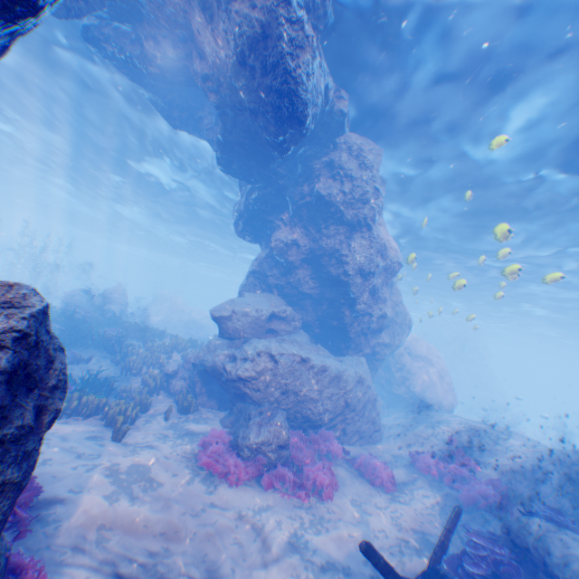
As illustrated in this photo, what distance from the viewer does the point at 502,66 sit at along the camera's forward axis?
835cm

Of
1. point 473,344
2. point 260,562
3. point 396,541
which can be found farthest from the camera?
point 473,344

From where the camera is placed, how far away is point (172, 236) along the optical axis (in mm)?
38188

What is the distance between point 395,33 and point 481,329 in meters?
47.7

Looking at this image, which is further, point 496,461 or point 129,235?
point 129,235

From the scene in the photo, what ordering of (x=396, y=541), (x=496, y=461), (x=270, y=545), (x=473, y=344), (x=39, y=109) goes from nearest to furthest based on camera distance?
(x=270, y=545) < (x=396, y=541) < (x=496, y=461) < (x=39, y=109) < (x=473, y=344)

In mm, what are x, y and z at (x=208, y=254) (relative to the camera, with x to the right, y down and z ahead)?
(-12210, -5252, 43656)

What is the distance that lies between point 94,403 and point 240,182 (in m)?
10.6

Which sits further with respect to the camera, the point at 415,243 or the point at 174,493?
the point at 415,243

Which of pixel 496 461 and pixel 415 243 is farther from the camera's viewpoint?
pixel 415 243

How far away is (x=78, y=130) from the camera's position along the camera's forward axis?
17.7m

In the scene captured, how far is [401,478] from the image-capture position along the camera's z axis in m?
10.5

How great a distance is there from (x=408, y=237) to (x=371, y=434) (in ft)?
45.4

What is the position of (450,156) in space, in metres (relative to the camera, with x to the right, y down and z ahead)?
(6.84, -5.61, 12.26)

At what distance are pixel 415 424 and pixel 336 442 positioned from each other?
19.3 feet

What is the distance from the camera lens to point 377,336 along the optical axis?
1488 centimetres

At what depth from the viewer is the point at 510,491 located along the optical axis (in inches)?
370

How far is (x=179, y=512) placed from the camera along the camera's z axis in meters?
6.09

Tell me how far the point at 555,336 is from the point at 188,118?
50.6 m

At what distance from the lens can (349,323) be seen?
13.2m

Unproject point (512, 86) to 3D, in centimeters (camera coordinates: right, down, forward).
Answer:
(680, -619, 883)

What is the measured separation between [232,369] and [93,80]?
14.4 m

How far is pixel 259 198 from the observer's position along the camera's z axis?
1306cm
